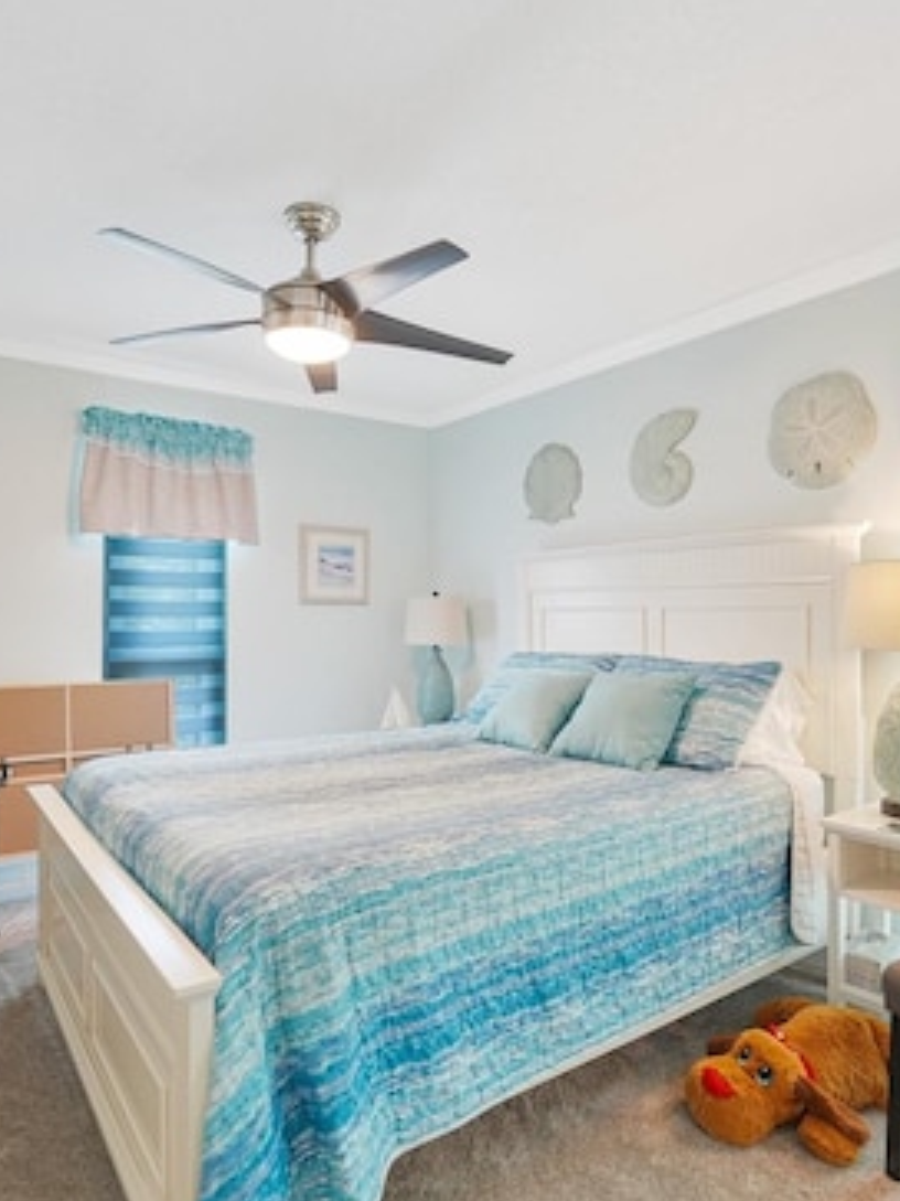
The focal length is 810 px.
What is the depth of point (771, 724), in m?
2.907
